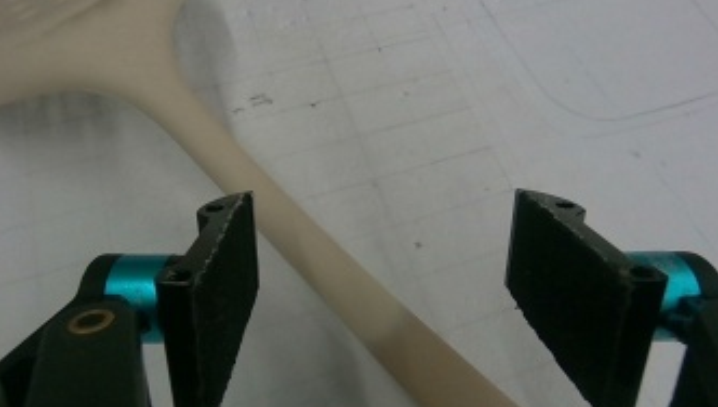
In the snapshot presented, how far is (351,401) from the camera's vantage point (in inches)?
5.56

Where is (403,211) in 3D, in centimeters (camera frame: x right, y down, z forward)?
(1.6, 0.3, 17.0)

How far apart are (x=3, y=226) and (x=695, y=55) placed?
0.947 feet

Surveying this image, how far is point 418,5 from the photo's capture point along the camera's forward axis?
21.4cm

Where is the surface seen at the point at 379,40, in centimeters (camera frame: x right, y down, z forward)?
(0.9, -7.0, 20.3)

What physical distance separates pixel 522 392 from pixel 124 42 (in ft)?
0.579

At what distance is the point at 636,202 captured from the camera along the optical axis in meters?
0.181

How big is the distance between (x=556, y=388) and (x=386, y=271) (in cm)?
6.4

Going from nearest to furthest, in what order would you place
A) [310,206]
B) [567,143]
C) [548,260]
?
[548,260] → [310,206] → [567,143]

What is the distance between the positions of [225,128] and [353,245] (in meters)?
0.067

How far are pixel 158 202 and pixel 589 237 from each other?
136 millimetres

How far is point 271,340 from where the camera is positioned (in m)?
0.146

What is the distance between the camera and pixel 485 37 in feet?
0.689

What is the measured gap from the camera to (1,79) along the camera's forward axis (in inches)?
5.98

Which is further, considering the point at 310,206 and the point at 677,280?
the point at 310,206

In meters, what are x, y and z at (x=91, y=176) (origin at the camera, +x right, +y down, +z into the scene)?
(-0.096, -0.010, 0.164)

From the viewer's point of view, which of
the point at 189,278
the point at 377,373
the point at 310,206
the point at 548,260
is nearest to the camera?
the point at 189,278

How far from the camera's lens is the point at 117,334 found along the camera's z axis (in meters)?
0.060

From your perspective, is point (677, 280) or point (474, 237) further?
point (474, 237)

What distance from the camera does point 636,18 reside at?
8.82 inches

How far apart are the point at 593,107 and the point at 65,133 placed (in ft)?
0.686

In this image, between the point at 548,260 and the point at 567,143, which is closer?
the point at 548,260

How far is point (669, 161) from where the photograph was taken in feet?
0.626
